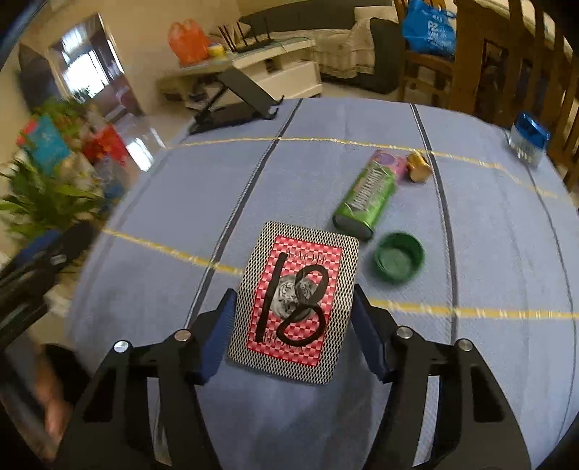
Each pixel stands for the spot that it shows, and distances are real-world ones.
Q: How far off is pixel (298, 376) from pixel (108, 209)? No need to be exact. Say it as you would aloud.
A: One thousand one hundred seventy millimetres.
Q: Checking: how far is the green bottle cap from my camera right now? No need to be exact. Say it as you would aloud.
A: One hundred twenty-eight millimetres.
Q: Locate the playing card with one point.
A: (295, 303)
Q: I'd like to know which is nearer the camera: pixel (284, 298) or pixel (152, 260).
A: Pixel (284, 298).
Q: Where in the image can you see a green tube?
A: (365, 195)
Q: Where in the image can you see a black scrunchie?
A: No black scrunchie in this image.
